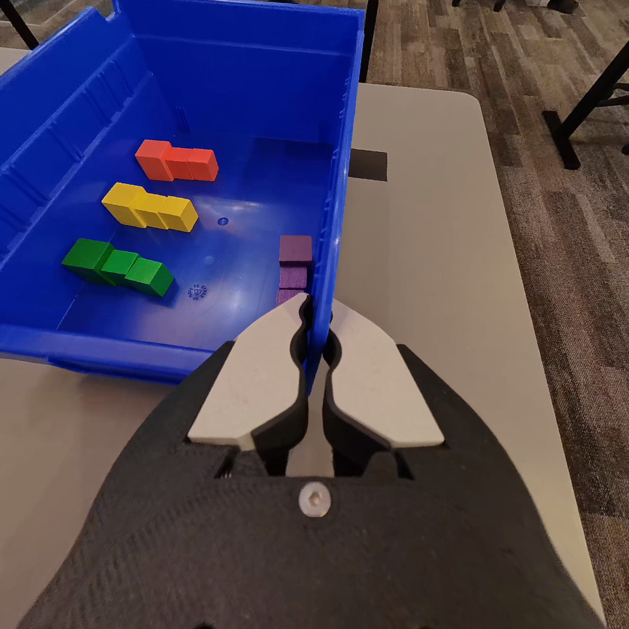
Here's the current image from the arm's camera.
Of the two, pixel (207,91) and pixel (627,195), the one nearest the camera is pixel (207,91).
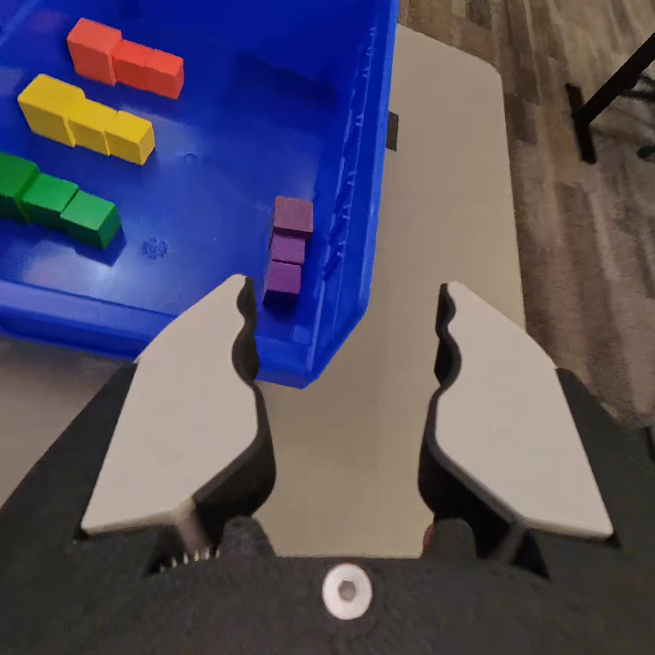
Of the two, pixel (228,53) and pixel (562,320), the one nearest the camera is pixel (228,53).
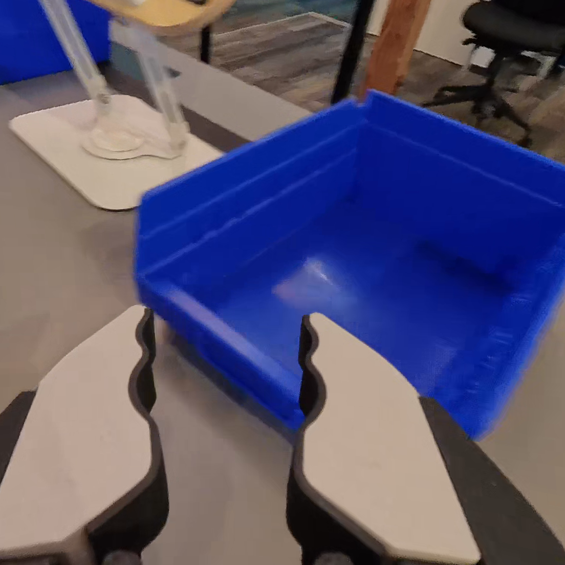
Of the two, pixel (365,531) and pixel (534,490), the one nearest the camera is pixel (365,531).
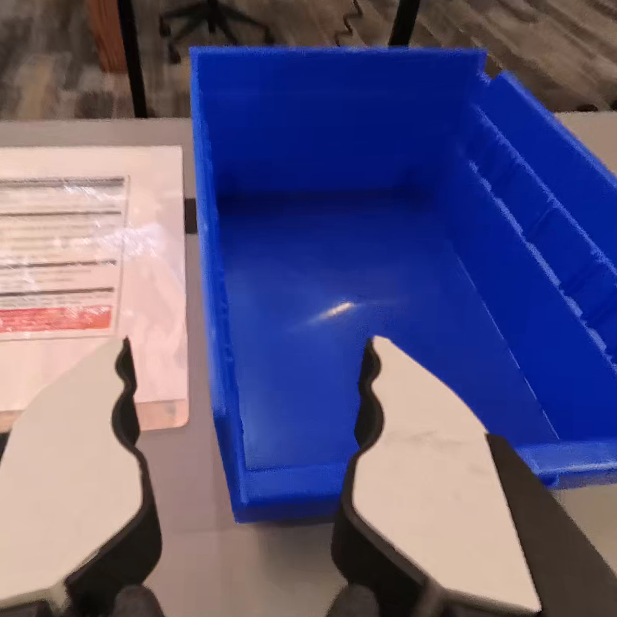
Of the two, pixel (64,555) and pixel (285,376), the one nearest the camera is pixel (64,555).
